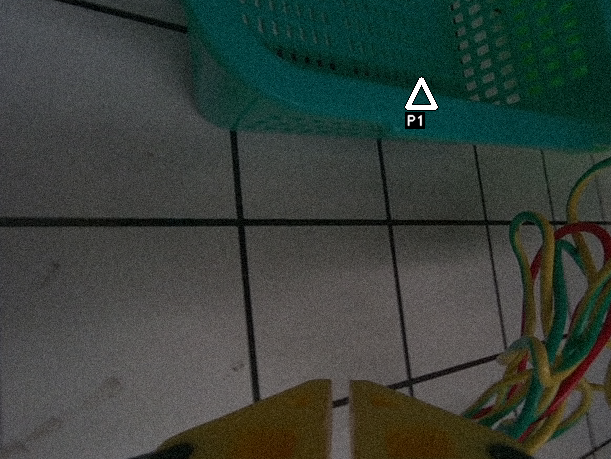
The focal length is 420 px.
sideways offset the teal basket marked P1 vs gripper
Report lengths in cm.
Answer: right 2.8 centimetres
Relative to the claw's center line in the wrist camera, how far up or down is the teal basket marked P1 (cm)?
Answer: up 5.7 centimetres
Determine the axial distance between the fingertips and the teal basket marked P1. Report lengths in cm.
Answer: approximately 8.1 centimetres
